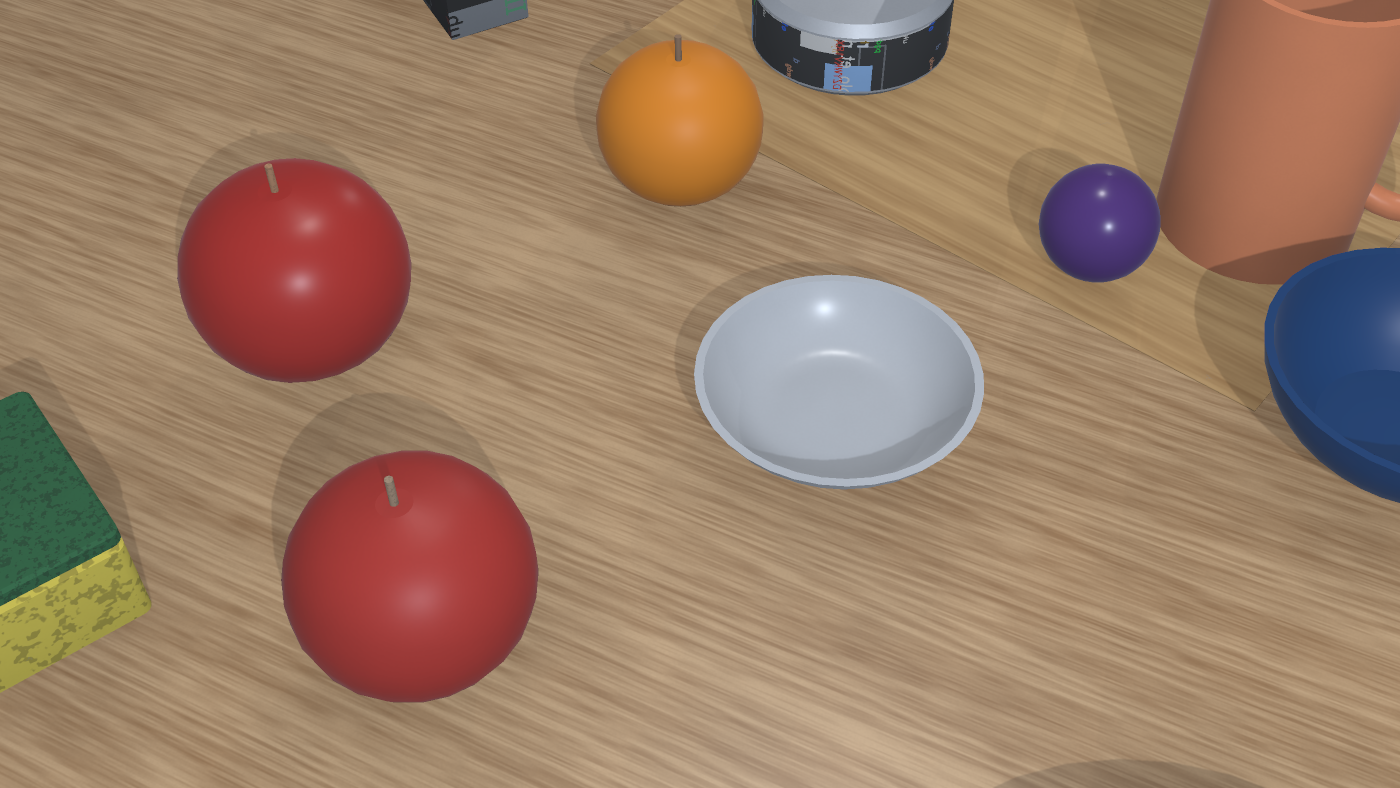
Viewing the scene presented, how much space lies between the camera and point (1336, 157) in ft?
1.75

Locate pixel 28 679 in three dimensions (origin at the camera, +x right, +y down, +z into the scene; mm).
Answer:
(-200, 85, 468)

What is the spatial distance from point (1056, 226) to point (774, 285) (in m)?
0.10

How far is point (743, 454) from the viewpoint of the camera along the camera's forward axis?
1.628 ft

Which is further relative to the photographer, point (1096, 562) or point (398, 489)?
point (1096, 562)

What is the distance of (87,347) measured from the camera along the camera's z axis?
1.841ft

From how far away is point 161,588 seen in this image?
0.49 metres

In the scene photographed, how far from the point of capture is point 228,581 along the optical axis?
492 mm

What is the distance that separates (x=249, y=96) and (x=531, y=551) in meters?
0.31

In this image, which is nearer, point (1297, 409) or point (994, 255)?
point (1297, 409)

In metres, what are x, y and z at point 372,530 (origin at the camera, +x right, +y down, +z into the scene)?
(-0.088, 0.037, 0.422)

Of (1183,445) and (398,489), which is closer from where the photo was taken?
(398,489)

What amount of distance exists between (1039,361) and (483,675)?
23.1cm

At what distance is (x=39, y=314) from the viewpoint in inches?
22.55

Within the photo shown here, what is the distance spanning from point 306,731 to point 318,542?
0.07 m

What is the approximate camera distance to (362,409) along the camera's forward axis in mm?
540

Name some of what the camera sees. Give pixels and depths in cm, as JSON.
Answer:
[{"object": "bowl", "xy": [839, 381], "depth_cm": 54.2}]

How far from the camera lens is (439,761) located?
1.472 feet
